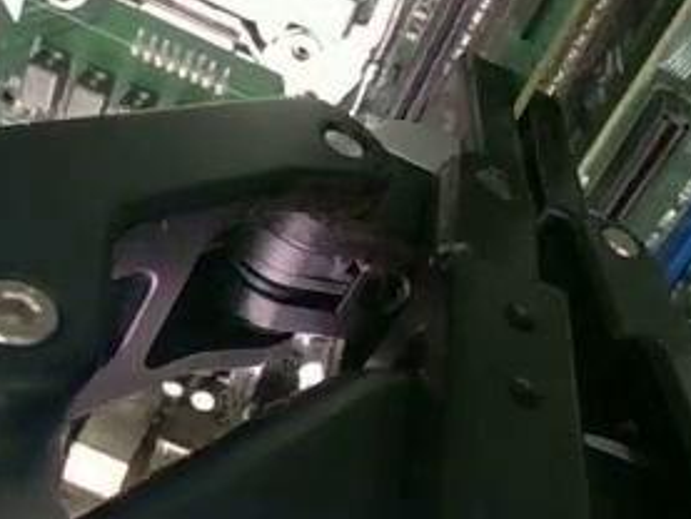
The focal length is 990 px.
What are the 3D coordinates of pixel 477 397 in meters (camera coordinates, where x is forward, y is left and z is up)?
(0.081, -0.011, -0.011)

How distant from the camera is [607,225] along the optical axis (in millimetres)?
132

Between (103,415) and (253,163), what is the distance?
0.548 ft

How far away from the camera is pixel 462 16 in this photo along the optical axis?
19.2 cm

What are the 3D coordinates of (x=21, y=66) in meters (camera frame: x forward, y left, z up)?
(0.220, 0.071, 0.043)

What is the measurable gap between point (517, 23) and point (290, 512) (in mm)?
135

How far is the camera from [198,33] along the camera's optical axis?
203mm

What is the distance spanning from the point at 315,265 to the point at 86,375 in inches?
1.79

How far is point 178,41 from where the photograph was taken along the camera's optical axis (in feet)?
0.69

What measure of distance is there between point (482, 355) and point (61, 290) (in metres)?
0.04

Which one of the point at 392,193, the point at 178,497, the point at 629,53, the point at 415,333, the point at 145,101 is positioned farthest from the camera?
the point at 145,101

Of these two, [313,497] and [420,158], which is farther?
[420,158]

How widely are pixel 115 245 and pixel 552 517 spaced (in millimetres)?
42

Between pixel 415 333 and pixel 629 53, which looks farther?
pixel 629 53

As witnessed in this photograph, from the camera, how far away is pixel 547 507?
73 mm

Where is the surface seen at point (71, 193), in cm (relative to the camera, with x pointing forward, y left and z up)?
(8.7, 2.3, 0.6)

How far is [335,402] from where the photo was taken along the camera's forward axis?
84 mm

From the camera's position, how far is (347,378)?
0.290 feet

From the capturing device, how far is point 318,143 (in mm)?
113

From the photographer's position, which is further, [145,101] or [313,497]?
[145,101]

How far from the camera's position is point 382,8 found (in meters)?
0.19

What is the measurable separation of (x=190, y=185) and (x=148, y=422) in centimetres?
17.4

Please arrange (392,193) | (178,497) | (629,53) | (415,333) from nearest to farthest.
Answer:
1. (178,497)
2. (415,333)
3. (392,193)
4. (629,53)
